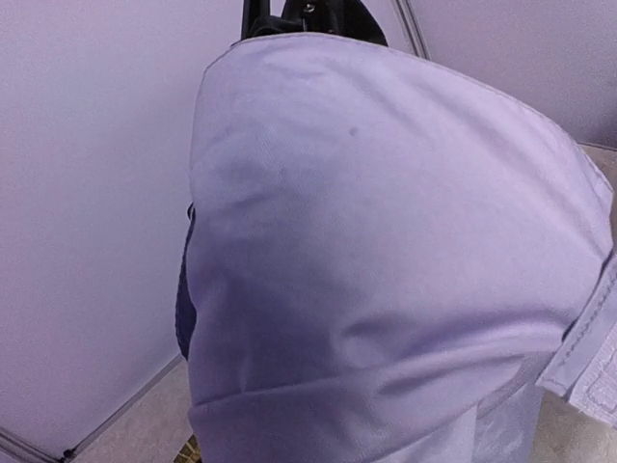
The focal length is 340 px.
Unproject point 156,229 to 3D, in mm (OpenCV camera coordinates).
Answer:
(-235, -5, 489)

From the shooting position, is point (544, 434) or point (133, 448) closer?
point (544, 434)

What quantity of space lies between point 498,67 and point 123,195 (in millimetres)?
764

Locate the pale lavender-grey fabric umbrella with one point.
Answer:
[387,241]

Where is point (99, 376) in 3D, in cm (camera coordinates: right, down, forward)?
(-35.9, 24.7, 47.1)

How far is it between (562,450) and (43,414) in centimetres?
74.3

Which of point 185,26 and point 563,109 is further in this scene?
point 563,109

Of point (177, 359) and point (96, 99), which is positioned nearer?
point (96, 99)

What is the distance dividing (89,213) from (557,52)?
2.822 ft

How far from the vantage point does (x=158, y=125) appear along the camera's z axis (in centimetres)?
45.2

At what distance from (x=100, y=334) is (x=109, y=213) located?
0.198 meters

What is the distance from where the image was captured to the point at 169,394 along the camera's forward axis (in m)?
0.473

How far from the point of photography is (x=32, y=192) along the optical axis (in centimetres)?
36.1

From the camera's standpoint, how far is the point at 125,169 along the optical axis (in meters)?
0.439

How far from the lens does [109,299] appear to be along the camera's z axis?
1.519ft

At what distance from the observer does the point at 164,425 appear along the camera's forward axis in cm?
42.6

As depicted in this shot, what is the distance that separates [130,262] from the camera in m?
0.474

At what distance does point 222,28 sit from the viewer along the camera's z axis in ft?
1.522
